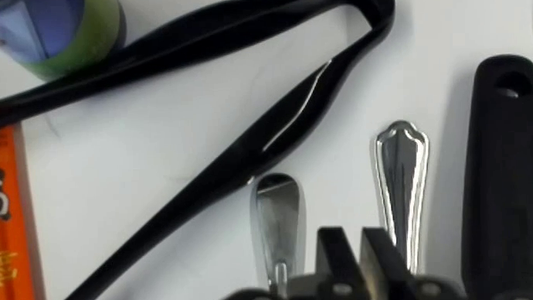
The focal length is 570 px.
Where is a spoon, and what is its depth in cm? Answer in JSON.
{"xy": [279, 222], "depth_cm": 24.4}
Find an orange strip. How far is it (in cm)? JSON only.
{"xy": [2, 239], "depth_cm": 24.5}
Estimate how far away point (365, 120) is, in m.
0.25
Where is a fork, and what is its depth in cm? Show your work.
Position in the image: (402, 169)
Edges: (377, 197), (425, 197)
Size in pixels = 425 − 377 = 48 px
Real size ≈ 2.0 cm
Distance from the camera = focal length × real size ÷ size in pixels = 570 × 2.0 ÷ 48 = 23.8 cm
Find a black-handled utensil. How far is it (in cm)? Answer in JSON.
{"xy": [514, 185], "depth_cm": 21.8}
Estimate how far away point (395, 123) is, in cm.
24.4
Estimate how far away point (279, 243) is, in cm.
24.3
